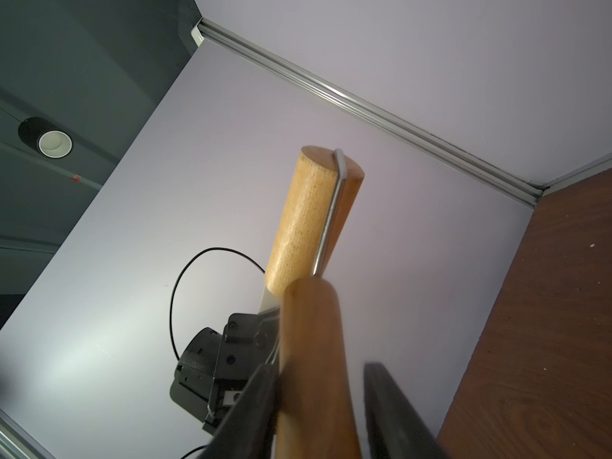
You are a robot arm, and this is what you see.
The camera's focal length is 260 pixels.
### Is it the spot at x=570, y=279 or the spot at x=116, y=296 that's farther from the camera?
Looks like the spot at x=116, y=296.

### Is it the spot at x=463, y=197 or the spot at x=555, y=224 that's farther from the camera?
Looks like the spot at x=463, y=197.

### Is it the spot at x=414, y=147 or the spot at x=439, y=373 that's farther from the camera?
Looks like the spot at x=414, y=147.

